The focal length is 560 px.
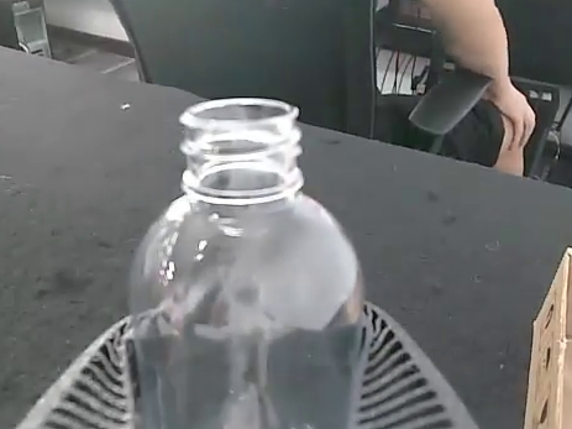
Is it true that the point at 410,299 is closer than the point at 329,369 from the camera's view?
No

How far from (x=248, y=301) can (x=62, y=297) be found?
0.215 m

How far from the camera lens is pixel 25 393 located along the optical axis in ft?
0.784

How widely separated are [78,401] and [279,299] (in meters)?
0.037

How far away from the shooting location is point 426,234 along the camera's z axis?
0.331 m

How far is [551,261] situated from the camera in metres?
0.316

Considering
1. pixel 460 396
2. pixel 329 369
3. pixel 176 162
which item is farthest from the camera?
pixel 176 162

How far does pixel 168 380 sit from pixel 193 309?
0.050ft

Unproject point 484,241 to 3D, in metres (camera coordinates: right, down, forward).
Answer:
(0.115, 0.016, 0.328)

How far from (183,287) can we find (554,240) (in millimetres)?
290

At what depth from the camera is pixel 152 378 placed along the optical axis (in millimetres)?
104

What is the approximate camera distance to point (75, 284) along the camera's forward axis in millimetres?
290

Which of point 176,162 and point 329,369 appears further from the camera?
point 176,162

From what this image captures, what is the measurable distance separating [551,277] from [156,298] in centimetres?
26.5

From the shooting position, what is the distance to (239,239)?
97 millimetres

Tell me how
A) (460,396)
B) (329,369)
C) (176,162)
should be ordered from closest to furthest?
(329,369) → (460,396) → (176,162)

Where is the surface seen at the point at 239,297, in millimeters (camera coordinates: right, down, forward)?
(-8, 14, 97)

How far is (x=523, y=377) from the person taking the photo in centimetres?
25.4

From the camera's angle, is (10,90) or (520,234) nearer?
(520,234)

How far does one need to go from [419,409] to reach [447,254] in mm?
237

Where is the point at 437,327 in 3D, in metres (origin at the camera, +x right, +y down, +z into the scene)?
(0.074, 0.055, 0.275)

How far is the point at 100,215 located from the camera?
0.334 meters

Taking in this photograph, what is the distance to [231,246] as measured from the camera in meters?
0.097
